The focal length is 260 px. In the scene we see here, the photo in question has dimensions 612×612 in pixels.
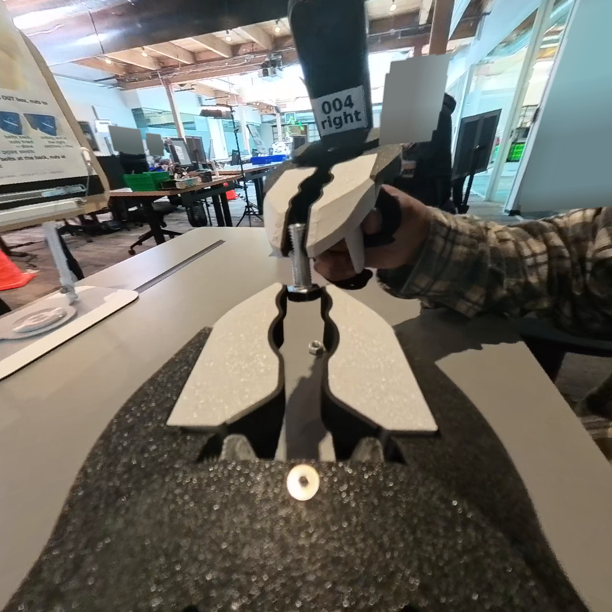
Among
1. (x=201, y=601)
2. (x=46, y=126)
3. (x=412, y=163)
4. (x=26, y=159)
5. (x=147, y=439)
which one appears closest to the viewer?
(x=201, y=601)

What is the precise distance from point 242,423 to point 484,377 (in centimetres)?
27.6

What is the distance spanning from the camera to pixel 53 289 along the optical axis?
7.516 ft

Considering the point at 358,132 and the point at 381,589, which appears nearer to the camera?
the point at 381,589

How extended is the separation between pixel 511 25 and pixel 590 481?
6.403 meters

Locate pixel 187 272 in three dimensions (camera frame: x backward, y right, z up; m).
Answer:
(-0.537, -0.247, 0.071)

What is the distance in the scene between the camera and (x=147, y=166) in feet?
9.934

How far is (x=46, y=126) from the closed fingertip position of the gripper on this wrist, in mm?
470

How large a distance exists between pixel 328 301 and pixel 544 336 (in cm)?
41.8

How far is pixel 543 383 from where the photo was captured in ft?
0.809

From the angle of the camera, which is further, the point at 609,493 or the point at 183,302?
the point at 183,302

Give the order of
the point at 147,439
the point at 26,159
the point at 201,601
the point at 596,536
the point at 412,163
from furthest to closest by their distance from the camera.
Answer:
the point at 412,163 > the point at 26,159 > the point at 596,536 > the point at 147,439 > the point at 201,601

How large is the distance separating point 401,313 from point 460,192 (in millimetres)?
2048

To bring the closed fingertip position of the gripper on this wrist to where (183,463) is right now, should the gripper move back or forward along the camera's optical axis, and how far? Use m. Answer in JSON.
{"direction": "back", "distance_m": 0.088}

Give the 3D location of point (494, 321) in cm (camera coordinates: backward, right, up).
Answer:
(-33.4, 24.5, -2.0)

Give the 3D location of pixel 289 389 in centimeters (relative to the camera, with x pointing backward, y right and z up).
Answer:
(-25.9, -1.6, -8.4)

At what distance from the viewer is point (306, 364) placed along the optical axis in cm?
28.6

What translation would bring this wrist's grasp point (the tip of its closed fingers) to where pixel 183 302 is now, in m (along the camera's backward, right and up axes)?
(-0.281, -0.202, -0.004)

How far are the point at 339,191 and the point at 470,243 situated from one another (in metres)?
0.190

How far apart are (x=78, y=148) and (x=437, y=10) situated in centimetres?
412.9

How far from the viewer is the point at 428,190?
1.794 m

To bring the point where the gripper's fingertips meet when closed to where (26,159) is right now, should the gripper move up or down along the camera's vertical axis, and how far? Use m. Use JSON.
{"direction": "up", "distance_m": 0.177}

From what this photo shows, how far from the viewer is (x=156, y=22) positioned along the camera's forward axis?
3.640 metres

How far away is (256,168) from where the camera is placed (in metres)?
3.349

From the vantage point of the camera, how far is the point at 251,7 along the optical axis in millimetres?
3278

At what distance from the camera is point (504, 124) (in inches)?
157.26

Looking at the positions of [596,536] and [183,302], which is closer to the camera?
[596,536]
